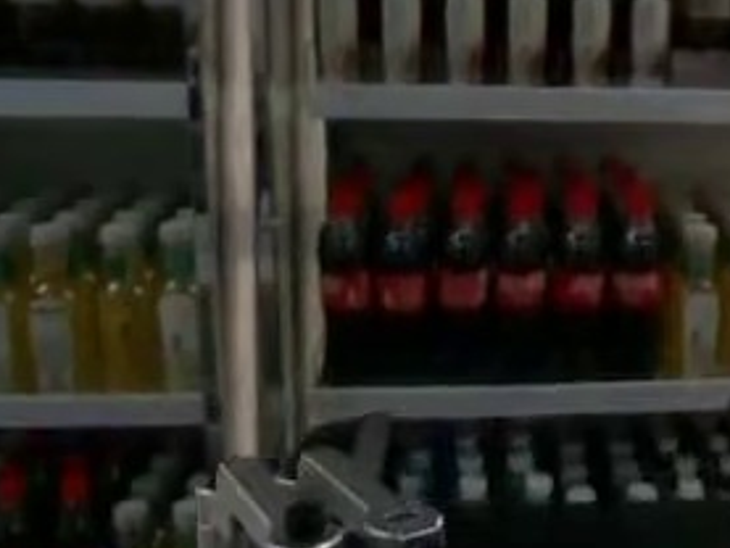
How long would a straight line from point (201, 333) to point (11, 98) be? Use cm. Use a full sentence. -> The segment joining point (201, 333) and point (11, 98) has a length of 34.1 cm.
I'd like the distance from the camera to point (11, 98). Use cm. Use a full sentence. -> In this image, the depth of point (11, 98) is roughly 105.2 cm.
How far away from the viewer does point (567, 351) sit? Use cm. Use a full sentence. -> Measured from the camera, point (567, 351) is 106.5 cm away.
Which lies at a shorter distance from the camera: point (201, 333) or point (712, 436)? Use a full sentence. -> Between point (201, 333) and point (712, 436), the lens is nearest to point (201, 333).
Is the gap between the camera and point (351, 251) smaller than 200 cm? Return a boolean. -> true
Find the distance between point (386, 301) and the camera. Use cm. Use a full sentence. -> Point (386, 301) sits 106.2 cm from the camera.
